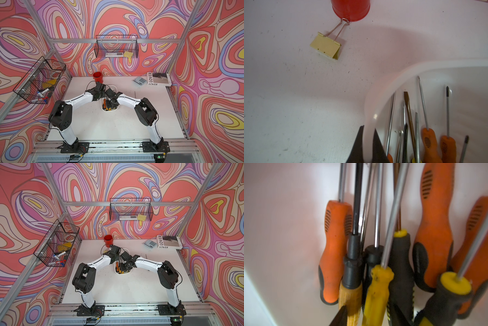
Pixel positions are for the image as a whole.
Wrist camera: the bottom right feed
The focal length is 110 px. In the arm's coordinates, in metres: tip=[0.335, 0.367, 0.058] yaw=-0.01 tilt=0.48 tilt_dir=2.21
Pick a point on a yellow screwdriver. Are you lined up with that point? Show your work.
Yellow screwdriver: pixel (378, 287)
Where the gripper would land: (372, 311)
Gap right in the image ≈ 0.008 m
Gap up in the image ≈ 0.027 m
Image right, in the arm's axes = (cos(yaw), sin(yaw)) = (cos(-0.01), sin(-0.01)) = (1.000, -0.010)
Image up, in the arm's axes = (-sin(yaw), cos(yaw)) = (0.010, 1.000)
Move = gap right * image right + gap up * image up = 0.008 * (1.000, -0.010) + 0.027 * (0.010, 1.000) = (0.008, 0.027) m
New position = tip + move = (0.335, 0.367) + (0.008, 0.027) = (0.343, 0.394) m
Distance to move = sqrt(0.008^2 + 0.027^2) = 0.028 m
Lined up (within 0.02 m)? 0.028 >= 0.02, so no
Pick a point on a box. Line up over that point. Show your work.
Box: pixel (270, 228)
Where the gripper would land: (372, 311)
Gap right in the image ≈ -0.059 m
Gap up in the image ≈ 0.065 m
Image right, in the arm's axes = (cos(yaw), sin(yaw)) = (cos(-0.01), sin(-0.01)) = (1.000, -0.010)
Image up, in the arm's axes = (-sin(yaw), cos(yaw)) = (0.010, 1.000)
Move = gap right * image right + gap up * image up = -0.059 * (1.000, -0.010) + 0.065 * (0.010, 1.000) = (-0.058, 0.066) m
New position = tip + move = (0.335, 0.367) + (-0.058, 0.066) = (0.277, 0.433) m
Distance to move = sqrt((-0.058)^2 + 0.066^2) = 0.088 m
Lined up before the move (within 0.02 m)? 0.088 >= 0.02, so no
